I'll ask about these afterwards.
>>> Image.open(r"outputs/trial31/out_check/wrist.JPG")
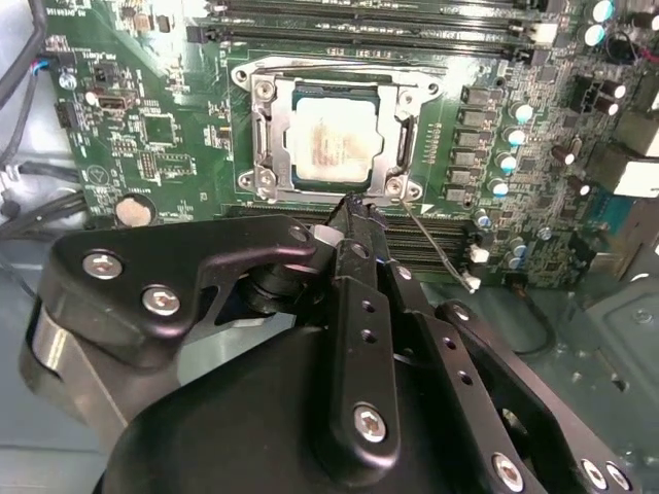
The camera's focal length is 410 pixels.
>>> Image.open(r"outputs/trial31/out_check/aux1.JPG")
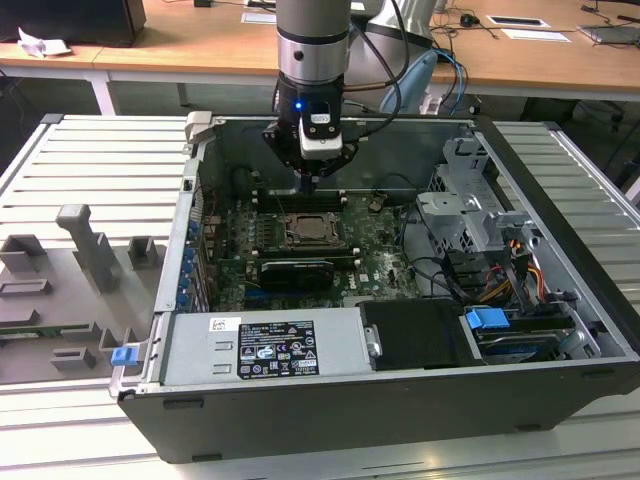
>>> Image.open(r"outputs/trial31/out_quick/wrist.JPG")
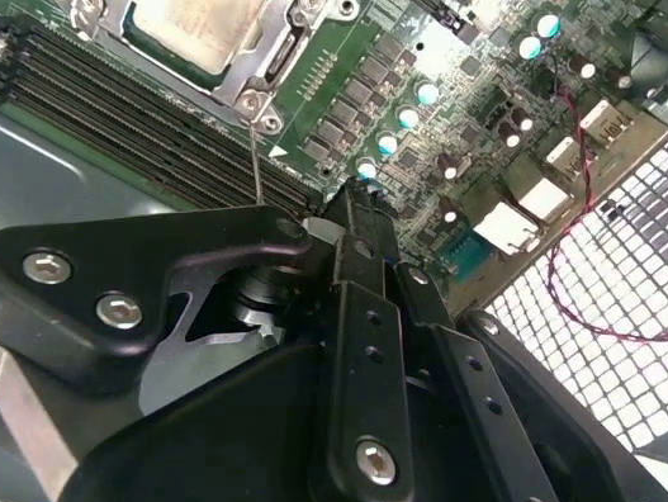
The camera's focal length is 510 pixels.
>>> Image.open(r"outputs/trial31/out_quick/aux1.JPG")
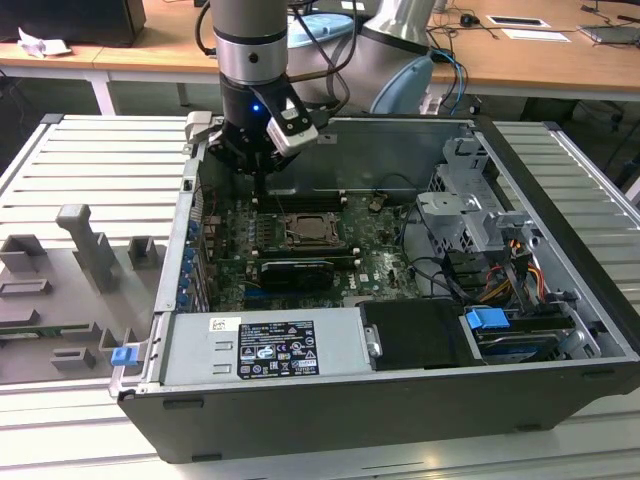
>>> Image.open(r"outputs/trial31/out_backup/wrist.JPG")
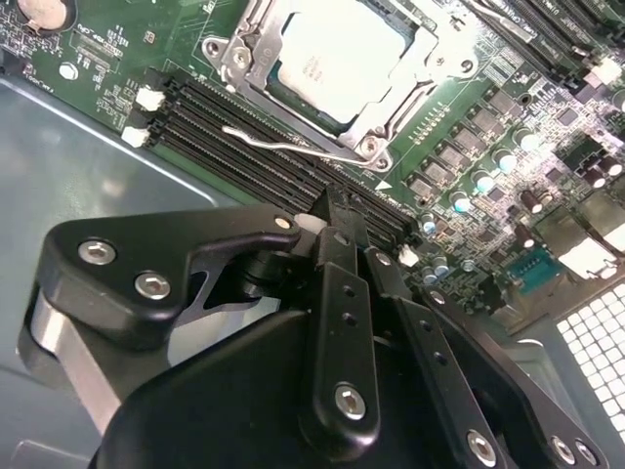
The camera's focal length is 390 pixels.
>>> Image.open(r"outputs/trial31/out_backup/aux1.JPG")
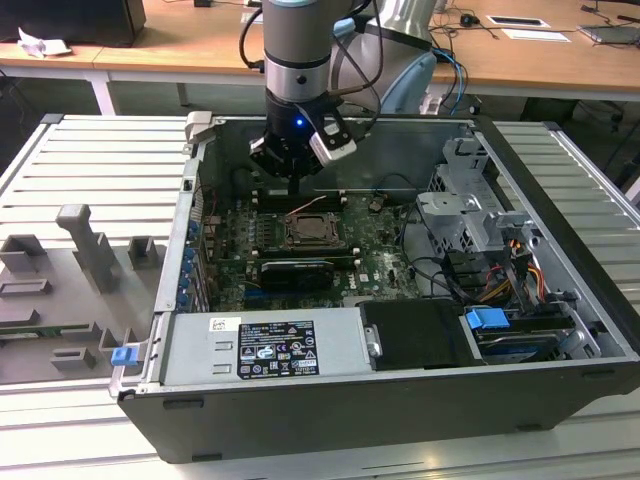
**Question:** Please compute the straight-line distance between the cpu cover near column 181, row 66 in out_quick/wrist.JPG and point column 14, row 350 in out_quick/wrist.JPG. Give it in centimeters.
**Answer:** Around 15.9 cm, point to point.

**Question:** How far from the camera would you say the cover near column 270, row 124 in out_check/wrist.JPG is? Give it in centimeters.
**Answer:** About 20.5 cm.

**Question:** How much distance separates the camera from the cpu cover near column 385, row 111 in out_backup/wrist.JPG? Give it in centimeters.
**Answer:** About 17.2 cm.

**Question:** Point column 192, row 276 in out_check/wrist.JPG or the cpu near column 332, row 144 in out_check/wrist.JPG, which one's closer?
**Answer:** The nearer one is point column 192, row 276 in out_check/wrist.JPG.

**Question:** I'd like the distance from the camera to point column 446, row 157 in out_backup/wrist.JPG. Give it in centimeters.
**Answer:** Estimated at 18.1 cm.

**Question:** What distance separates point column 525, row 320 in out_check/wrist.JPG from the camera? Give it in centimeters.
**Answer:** Looks like 23.8 cm.

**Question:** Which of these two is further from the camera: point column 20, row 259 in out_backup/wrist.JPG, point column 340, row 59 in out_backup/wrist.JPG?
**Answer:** That would be point column 20, row 259 in out_backup/wrist.JPG.

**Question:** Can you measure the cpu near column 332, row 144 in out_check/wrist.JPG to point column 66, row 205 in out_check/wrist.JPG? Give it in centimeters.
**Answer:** My estimate is 17.2 cm.

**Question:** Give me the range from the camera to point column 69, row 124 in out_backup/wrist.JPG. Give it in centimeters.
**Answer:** 18.4 cm or so.

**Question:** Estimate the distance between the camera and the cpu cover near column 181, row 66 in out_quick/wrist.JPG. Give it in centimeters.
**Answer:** 19.9 cm, roughly.

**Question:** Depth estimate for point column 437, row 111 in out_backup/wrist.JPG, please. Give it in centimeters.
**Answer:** It's 17.6 cm away.

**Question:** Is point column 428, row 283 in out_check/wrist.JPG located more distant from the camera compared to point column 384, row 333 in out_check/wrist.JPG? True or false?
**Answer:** True

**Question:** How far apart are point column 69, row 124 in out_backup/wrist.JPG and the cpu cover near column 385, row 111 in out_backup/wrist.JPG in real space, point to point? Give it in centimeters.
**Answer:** approx 14.9 cm

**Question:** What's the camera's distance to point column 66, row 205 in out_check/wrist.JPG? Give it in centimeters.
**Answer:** Estimated at 25.1 cm.

